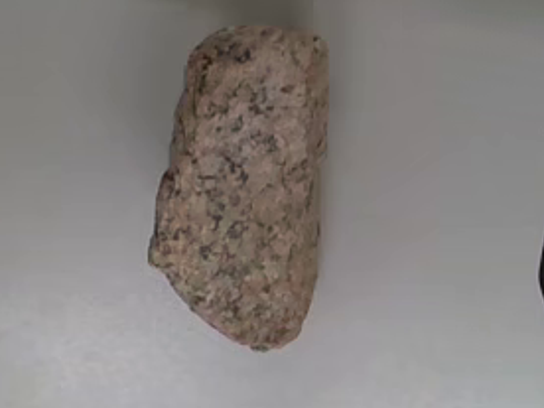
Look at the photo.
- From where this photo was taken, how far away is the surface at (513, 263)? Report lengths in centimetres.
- 18 cm
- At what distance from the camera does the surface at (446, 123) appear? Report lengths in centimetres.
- 17 cm
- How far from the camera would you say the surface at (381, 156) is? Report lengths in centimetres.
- 17 cm
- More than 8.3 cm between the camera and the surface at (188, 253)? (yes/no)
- Yes
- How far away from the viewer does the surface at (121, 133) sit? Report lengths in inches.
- 7 in
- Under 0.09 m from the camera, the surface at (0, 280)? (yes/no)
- No
